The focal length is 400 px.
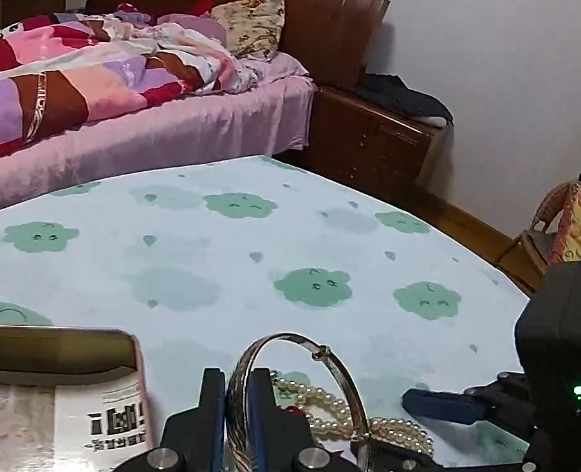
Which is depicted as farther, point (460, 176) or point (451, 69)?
point (460, 176)

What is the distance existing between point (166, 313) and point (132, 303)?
2.6 cm

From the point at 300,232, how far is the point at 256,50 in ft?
4.701

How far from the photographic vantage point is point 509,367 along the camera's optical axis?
0.951 feet

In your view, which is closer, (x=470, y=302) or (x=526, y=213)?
(x=470, y=302)

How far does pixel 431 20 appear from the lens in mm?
1559

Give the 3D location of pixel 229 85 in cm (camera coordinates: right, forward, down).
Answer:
(-19.4, 128.1, -51.7)

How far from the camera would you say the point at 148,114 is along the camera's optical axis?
0.997m

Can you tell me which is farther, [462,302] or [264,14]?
[264,14]

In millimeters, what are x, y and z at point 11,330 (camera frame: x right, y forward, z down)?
(-143, 163, 46)

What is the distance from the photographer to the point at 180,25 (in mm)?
1436

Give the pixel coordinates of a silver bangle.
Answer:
[296, 349]

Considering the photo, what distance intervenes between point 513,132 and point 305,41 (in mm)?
1026

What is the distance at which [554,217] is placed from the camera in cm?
110.6

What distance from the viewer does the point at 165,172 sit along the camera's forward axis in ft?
1.340

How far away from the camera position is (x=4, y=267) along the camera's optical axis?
0.801 ft

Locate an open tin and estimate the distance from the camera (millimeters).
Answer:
(3, 343), 165 millimeters

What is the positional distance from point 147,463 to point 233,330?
19.5 cm

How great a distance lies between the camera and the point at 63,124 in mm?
792
